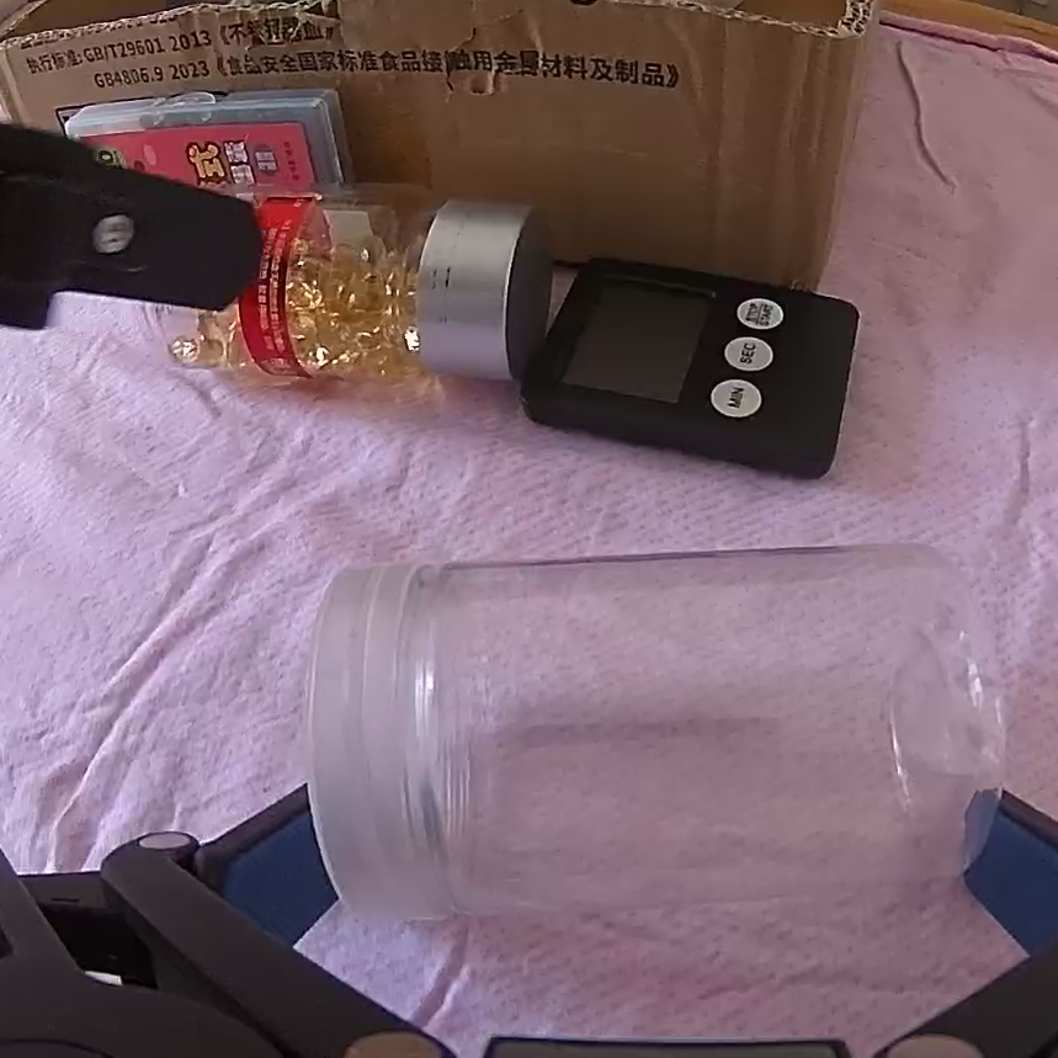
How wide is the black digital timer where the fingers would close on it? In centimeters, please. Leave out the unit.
6.8
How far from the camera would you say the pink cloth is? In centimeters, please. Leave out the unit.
17.3
